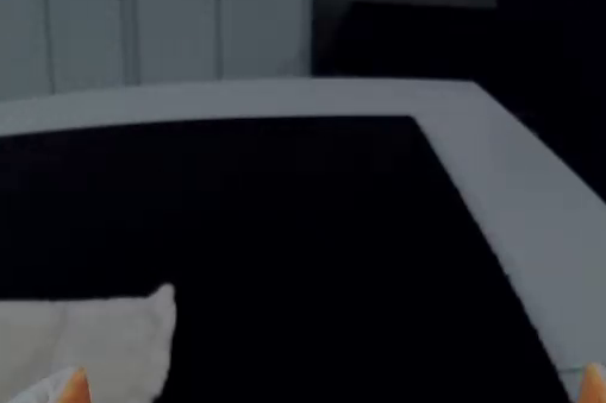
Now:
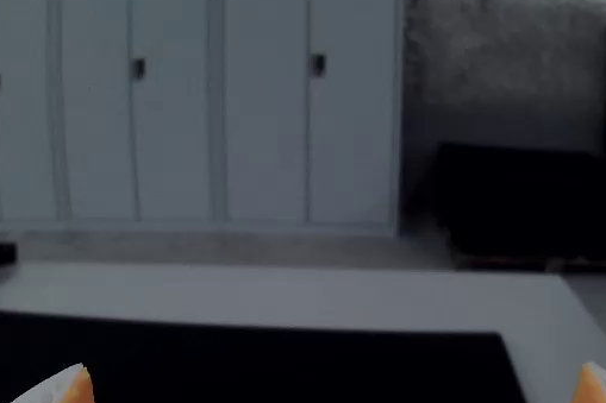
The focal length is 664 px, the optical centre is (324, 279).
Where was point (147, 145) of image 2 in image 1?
[60, 22]
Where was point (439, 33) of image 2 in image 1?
out of view
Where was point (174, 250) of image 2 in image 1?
hidden
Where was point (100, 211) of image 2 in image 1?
[15, 90]
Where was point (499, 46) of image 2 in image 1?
out of view
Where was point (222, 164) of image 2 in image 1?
[133, 33]
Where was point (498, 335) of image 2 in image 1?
[411, 118]
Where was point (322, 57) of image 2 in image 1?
out of view
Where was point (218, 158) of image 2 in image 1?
[129, 28]
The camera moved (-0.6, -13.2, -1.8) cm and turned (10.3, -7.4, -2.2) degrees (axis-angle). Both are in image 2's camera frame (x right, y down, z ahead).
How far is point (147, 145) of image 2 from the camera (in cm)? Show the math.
Same point in image 1: (60, 22)
Lens distortion: too large to triangulate
Depth by eye ~ 344.2 cm
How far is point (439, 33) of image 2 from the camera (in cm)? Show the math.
Same point in image 1: out of view, so can't triangulate
Depth by eye ~ 351.2 cm
